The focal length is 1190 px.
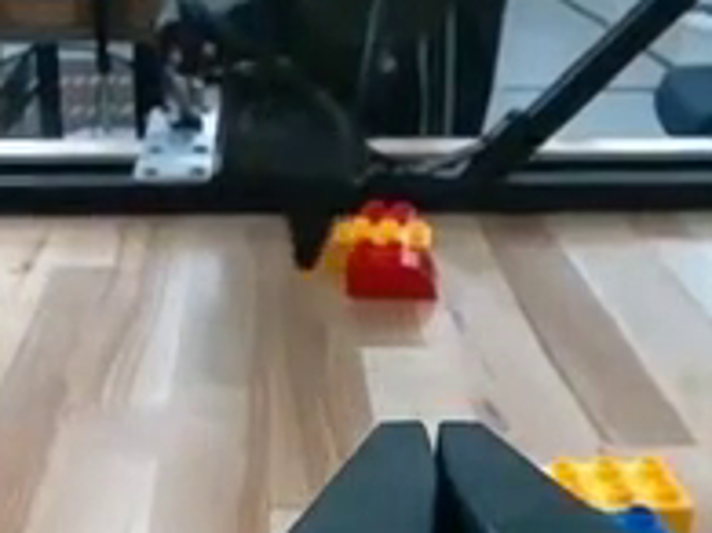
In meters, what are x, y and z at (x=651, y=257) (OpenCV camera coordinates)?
(0.175, -0.005, 0.705)

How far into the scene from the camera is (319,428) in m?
0.500

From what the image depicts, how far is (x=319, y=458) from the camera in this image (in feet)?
1.563

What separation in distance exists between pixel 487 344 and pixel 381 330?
0.054m

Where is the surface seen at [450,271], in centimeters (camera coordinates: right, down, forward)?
(5.4, 0.3, 67.9)

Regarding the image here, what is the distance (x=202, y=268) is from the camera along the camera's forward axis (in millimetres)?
678

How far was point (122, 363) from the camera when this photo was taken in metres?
0.554

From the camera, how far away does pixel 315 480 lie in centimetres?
46.1

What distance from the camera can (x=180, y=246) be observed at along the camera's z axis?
0.710 m

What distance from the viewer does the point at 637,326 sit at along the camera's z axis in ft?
1.998

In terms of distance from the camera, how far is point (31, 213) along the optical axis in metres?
0.765

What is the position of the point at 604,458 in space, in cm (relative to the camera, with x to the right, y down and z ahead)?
(9.3, 7.2, 44.4)

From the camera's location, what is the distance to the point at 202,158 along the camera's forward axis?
31.40 inches
